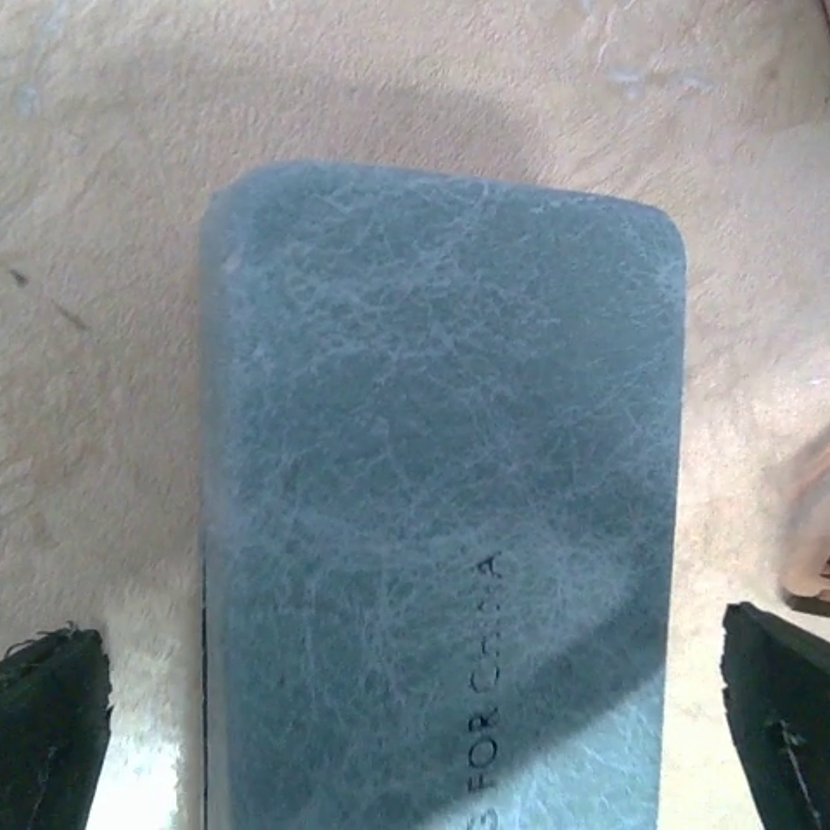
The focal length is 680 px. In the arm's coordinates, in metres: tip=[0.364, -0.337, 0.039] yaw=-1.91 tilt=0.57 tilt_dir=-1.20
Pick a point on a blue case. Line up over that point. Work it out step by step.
Blue case: pixel (433, 502)
Where the gripper would land: (409, 656)
Offset right in the picture ≈ -0.002 m
Offset up in the picture ≈ 0.025 m
Picture right, in the arm's axes = (cos(yaw), sin(yaw)) = (cos(-1.91), sin(-1.91)) = (-0.333, -0.943)
Picture up, in the arm's axes = (-sin(yaw), cos(yaw)) = (0.943, -0.333)
Move = offset right × picture right + offset up × picture up = -0.002 × (-0.333, -0.943) + 0.025 × (0.943, -0.333) = (0.024, -0.006) m
New position = tip + move = (0.364, -0.337) + (0.024, -0.006) = (0.388, -0.343) m
Length of the move = √(0.024² + (-0.006)²) = 0.025 m
Lined up before moving (within 0.02 m)? 0.025 ≥ 0.02, so no
